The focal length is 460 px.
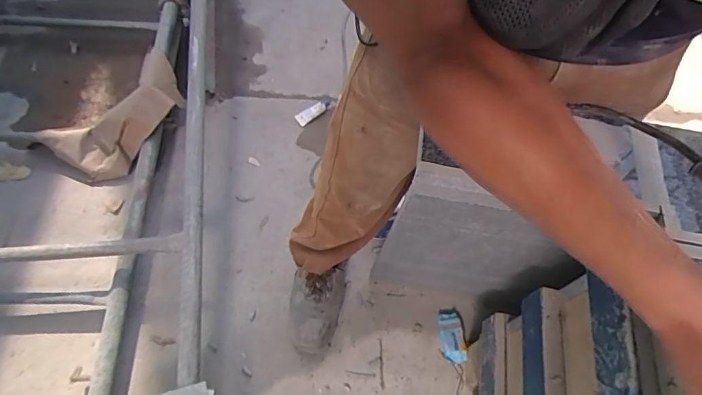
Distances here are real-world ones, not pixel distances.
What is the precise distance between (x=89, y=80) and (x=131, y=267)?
576mm

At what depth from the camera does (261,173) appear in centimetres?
122.5

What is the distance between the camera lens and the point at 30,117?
1.204 m

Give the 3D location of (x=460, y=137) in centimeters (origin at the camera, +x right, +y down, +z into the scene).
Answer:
(7.4, -4.1, 31.2)

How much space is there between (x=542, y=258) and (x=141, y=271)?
0.856 metres

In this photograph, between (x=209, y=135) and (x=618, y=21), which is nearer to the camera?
(x=618, y=21)

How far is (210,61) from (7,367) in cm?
80.5

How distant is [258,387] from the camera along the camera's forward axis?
3.248 ft

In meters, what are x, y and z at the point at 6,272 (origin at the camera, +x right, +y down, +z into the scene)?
(-0.774, 0.169, 1.033)

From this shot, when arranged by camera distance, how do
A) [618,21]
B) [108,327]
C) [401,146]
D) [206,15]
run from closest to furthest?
[618,21]
[401,146]
[108,327]
[206,15]

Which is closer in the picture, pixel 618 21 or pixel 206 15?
pixel 618 21

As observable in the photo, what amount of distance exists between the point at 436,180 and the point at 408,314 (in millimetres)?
754

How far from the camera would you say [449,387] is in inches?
40.21

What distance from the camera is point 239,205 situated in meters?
1.178

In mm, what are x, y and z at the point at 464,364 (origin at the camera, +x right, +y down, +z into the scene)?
(256, 376, 1036)

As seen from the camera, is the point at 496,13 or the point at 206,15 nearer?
the point at 496,13

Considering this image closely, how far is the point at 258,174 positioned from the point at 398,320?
1.705ft

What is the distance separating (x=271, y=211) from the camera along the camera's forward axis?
46.95 inches

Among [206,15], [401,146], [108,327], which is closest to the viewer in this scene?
[401,146]

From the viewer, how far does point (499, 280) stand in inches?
34.87

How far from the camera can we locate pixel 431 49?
30.4 centimetres

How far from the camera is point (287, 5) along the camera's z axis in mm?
1459

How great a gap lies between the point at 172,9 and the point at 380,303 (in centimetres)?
94.7
